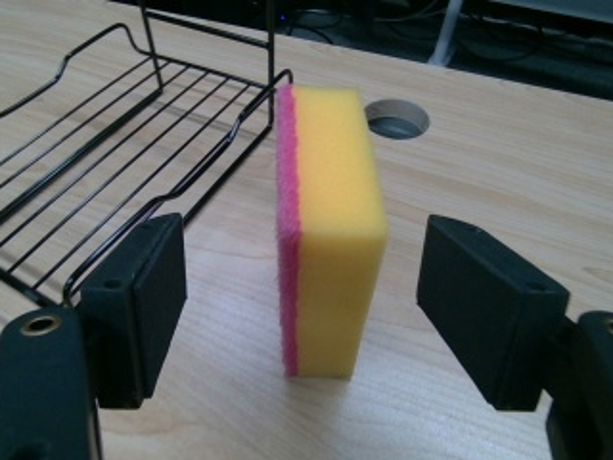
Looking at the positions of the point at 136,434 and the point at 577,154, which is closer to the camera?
the point at 136,434

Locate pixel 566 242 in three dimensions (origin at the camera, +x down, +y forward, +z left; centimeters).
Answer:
(0.7, 25.1, -14.7)

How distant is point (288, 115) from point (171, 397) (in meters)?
0.136

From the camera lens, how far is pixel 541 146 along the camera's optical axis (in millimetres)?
304

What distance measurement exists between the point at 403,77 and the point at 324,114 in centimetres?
24.1

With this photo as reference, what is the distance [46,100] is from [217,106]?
5.81 inches

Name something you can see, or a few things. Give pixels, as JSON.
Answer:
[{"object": "black wire rack", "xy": [58, 161]}]

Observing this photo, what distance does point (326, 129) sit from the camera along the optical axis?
13.8 cm

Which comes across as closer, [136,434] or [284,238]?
[284,238]

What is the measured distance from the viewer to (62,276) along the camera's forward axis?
22.4cm

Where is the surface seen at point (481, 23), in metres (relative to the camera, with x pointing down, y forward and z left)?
(-0.872, 1.823, -0.736)

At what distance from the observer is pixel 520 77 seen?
5.253 ft

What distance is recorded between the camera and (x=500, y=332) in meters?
0.078

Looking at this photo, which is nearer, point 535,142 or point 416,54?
point 535,142

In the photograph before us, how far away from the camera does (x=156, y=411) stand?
0.595 ft

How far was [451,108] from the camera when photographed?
12.99 inches

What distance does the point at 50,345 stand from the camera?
58 mm

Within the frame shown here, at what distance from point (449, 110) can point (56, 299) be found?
299mm
